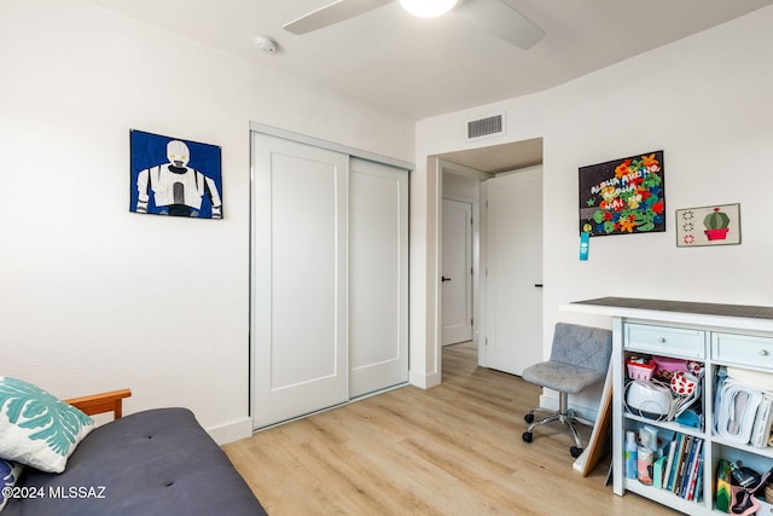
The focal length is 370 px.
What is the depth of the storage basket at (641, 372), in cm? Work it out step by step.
Edge pixels: (626, 366), (655, 366)
Real size ≈ 14.7 cm
Size in pixels = 655 − 626 = 29 px
Distance from the camera = focal length × real size / size in pixels = 370 × 14.7 / 29 = 187.6 cm
